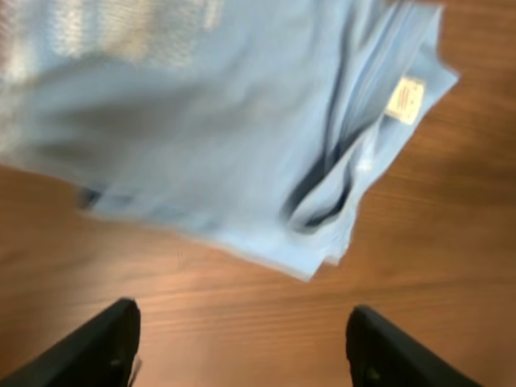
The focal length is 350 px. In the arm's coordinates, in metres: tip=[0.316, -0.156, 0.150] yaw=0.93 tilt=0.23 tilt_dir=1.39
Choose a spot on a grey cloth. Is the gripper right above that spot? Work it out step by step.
Grey cloth: at (195, 105)
Spot straight below the gripper: (199, 167)
Error right in the picture ≈ 0.000 m
Error up in the picture ≈ 0.040 m
Picture right, in the arm's axes = (cos(yaw), sin(yaw)) = (cos(0.93), sin(0.93)) = (0.598, 0.802)
Picture up, in the arm's axes = (-sin(yaw), cos(yaw)) = (-0.802, 0.598)
Move = error right × picture right + error up × picture up = 0.000 × (0.598, 0.802) + 0.040 × (-0.802, 0.598) = (-0.032, 0.024) m
New position = tip + move = (0.316, -0.156) + (-0.032, 0.024) = (0.284, -0.132) m
Distance to move = √((-0.032)² + 0.024²) = 0.040 m
Lined up (within 0.02 m)? 0.040 ≥ 0.02, so no
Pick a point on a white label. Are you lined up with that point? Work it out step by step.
White label: at (403, 107)
Spot straight below the gripper: (199, 167)
Error right in the picture ≈ 0.125 m
Error up in the picture ≈ 0.041 m
Picture right, in the arm's axes = (cos(yaw), sin(yaw)) = (cos(0.93), sin(0.93)) = (0.598, 0.802)
Picture up, in the arm's axes = (-sin(yaw), cos(yaw)) = (-0.802, 0.598)
Move = error right × picture right + error up × picture up = 0.125 × (0.598, 0.802) + 0.041 × (-0.802, 0.598) = (0.042, 0.125) m
New position = tip + move = (0.316, -0.156) + (0.042, 0.125) = (0.358, -0.031) m
Distance to move = √(0.042² + 0.125²) = 0.132 m
Lined up (within 0.02 m)? 0.132 ≥ 0.02, so no
